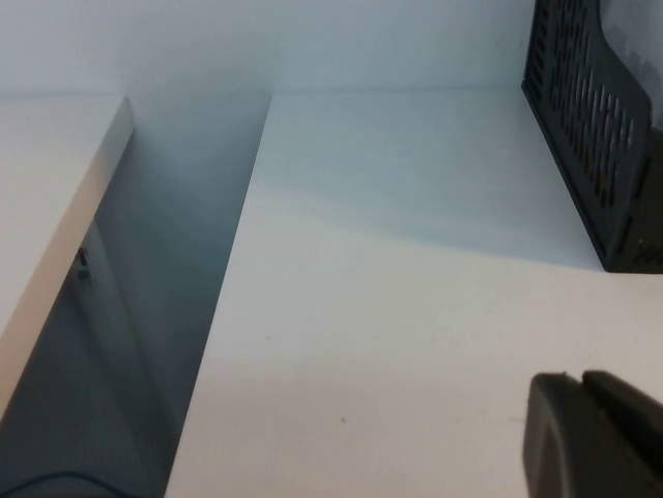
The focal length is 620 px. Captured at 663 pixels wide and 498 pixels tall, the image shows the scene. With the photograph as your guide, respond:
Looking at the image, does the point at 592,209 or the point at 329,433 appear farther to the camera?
the point at 592,209

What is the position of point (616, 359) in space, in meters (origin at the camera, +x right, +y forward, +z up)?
(0.143, 0.311, -0.050)

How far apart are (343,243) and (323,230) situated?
18mm

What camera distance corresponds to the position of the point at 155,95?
1.843 ft

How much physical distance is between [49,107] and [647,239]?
1.561ft

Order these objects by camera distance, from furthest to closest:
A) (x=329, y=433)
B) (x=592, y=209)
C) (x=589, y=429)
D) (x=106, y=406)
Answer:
(x=106, y=406)
(x=592, y=209)
(x=329, y=433)
(x=589, y=429)

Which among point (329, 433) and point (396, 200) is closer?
point (329, 433)

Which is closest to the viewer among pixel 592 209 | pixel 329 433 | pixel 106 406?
pixel 329 433

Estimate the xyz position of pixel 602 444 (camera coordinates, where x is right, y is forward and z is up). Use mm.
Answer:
(36, 84, -25)

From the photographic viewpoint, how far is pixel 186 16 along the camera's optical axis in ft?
1.694

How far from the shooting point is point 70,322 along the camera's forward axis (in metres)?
0.555

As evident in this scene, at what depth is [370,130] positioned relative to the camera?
0.497m

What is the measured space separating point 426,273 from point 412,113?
0.199m

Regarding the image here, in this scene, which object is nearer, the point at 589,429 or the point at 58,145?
the point at 589,429

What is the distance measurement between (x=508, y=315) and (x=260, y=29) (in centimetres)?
32.7

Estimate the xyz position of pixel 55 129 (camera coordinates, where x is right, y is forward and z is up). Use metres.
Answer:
(-0.222, 0.515, 0.105)

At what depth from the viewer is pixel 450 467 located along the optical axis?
269 millimetres

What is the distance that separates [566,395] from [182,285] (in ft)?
2.104

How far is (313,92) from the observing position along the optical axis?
551mm

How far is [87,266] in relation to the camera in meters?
0.520

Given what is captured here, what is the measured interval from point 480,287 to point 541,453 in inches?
10.05

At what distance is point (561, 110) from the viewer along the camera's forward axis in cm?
44.5

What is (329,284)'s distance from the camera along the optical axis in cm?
35.5
